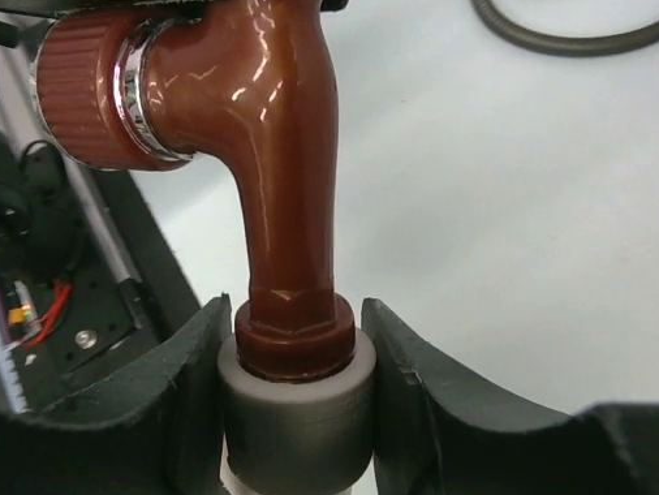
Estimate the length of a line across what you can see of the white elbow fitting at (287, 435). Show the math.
Physical size ≈ 3.2 cm
Edges: (225, 438), (371, 433)
Apparent size = sqrt((371 - 225)^2 + (438 - 433)^2) = 146 px
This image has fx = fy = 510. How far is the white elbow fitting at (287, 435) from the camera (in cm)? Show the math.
Distance from the camera = focal length * physical size / apparent size = 510 * 3.2 / 146 = 11.2 cm
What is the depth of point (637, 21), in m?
0.365
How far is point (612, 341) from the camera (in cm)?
31.0
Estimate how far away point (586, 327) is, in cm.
31.7
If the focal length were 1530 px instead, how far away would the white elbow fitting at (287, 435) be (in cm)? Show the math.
Distance from the camera = focal length * physical size / apparent size = 1530 * 3.2 / 146 = 33.5 cm
